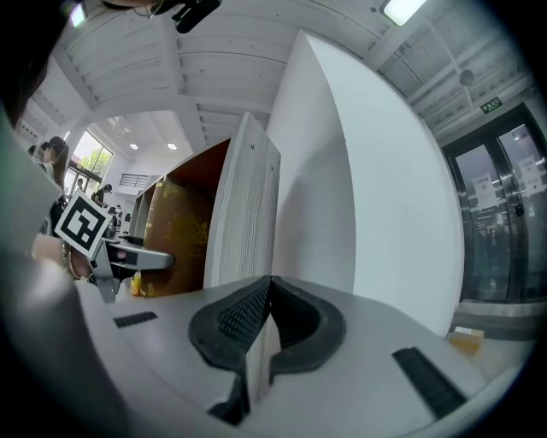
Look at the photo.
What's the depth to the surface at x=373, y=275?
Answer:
It's roughly 114mm from the lens.
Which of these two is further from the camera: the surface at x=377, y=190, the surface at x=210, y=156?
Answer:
The surface at x=210, y=156 is farther.
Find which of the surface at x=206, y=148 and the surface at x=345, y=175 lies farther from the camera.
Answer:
The surface at x=206, y=148, by depth.
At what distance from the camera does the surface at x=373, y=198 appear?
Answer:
About 134mm.
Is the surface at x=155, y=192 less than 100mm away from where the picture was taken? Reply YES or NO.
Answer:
NO
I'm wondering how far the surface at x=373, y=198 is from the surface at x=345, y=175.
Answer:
Around 44mm, point to point.
